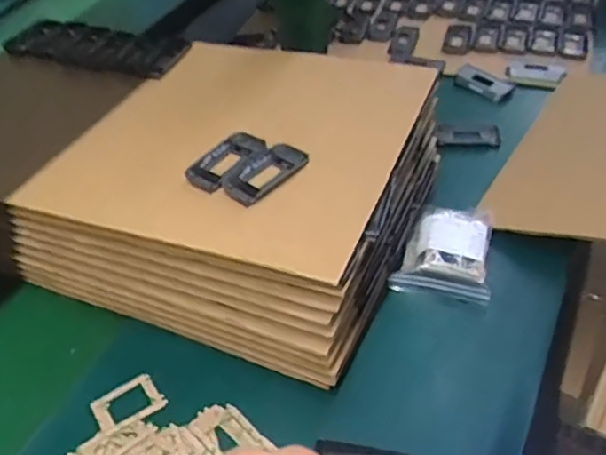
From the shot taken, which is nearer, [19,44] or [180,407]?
[180,407]

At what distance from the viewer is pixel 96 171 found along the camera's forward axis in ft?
1.863

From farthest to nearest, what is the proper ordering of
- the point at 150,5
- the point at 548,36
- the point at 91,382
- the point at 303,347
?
the point at 150,5, the point at 548,36, the point at 91,382, the point at 303,347

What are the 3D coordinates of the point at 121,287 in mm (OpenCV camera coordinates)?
(-164, 54, 562)

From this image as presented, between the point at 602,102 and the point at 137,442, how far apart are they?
0.573m

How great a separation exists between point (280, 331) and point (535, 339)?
0.764ft

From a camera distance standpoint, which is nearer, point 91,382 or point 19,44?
point 91,382

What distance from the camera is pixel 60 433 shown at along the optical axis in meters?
0.521

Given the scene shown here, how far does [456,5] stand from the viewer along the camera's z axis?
956 mm

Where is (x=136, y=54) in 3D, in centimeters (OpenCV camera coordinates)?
(-19.6, -20.2, 73.0)

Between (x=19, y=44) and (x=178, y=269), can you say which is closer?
(x=178, y=269)

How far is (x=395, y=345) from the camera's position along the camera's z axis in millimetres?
549

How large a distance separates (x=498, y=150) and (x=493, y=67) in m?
0.151

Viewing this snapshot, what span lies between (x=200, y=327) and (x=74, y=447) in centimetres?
13.8

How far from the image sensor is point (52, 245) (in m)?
0.567

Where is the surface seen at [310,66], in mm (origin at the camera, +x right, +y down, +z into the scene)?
(8, -170, 661)

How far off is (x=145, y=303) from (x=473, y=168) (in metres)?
0.389

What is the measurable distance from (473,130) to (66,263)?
0.470m

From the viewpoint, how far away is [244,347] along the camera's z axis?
0.530 m

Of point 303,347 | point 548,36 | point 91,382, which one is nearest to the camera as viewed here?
point 303,347

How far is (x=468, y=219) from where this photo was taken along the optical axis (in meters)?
0.607

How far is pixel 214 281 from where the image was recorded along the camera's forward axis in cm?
50.0

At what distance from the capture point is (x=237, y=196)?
0.514 metres
